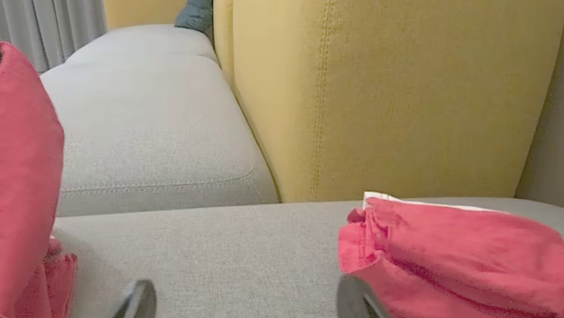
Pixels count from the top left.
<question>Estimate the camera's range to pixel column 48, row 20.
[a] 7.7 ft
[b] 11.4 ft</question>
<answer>b</answer>
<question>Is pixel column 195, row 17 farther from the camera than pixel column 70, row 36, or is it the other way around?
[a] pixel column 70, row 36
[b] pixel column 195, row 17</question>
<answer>a</answer>
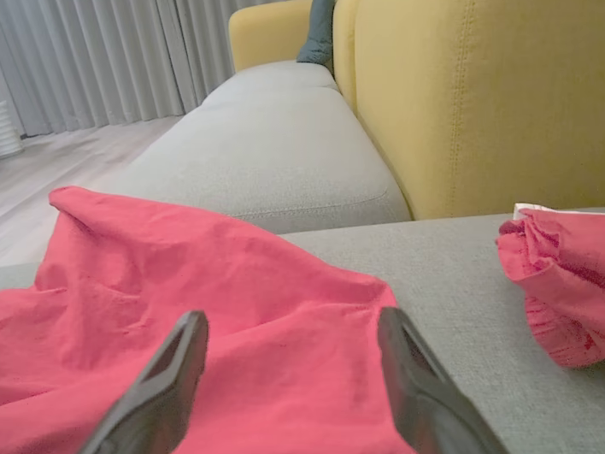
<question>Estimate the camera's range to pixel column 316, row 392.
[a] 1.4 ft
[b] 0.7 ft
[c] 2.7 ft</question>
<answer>b</answer>
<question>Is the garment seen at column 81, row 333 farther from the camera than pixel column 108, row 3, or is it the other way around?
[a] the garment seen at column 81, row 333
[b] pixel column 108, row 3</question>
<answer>b</answer>
